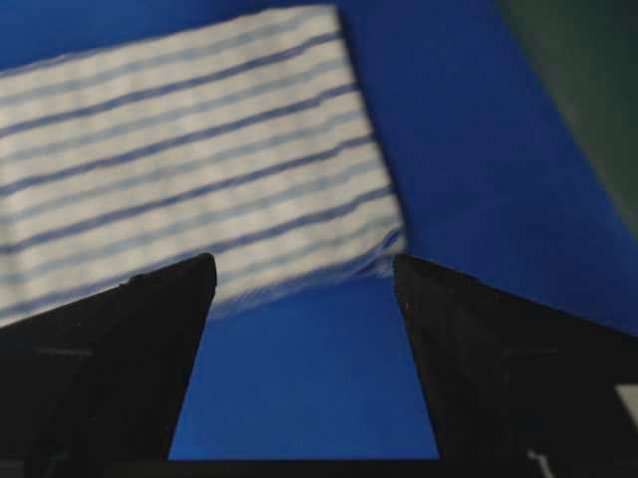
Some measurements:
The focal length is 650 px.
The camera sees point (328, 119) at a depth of 30.1 cm.
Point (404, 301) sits 14.5 cm from the camera.
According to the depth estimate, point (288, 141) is 29.6 cm from the camera.
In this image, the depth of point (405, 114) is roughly 30.6 cm.
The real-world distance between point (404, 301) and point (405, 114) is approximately 17.9 cm.
